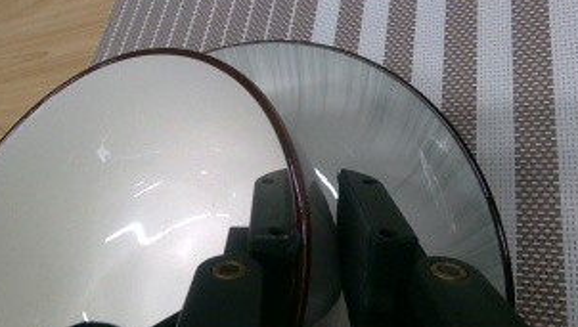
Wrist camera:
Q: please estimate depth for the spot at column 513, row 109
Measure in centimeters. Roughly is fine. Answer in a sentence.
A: It's roughly 14 centimetres from the lens.
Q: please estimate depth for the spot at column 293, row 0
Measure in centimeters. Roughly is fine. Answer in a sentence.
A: It's roughly 21 centimetres from the lens.
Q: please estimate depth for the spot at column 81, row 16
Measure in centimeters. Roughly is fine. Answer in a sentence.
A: It's roughly 29 centimetres from the lens.
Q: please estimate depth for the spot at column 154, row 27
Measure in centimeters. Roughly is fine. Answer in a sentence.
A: It's roughly 25 centimetres from the lens.
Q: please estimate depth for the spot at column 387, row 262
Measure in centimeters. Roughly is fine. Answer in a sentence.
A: It's roughly 7 centimetres from the lens.
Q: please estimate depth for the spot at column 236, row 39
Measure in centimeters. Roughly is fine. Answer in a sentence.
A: It's roughly 21 centimetres from the lens.
